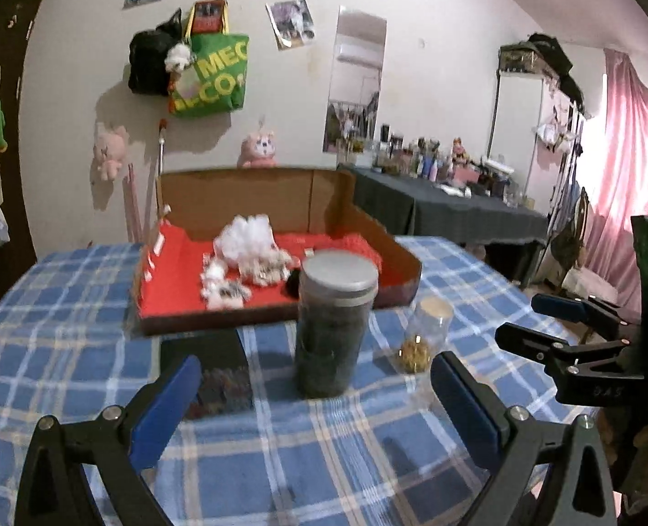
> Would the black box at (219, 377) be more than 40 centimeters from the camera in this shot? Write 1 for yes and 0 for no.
0
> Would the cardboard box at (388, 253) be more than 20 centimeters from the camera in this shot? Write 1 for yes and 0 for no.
1
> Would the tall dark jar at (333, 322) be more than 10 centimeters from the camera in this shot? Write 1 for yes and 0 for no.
1
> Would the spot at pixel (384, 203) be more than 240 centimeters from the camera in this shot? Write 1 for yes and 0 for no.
0
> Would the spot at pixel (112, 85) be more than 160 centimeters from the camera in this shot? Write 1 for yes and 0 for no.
0
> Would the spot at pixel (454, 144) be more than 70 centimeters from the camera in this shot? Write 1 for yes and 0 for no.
1
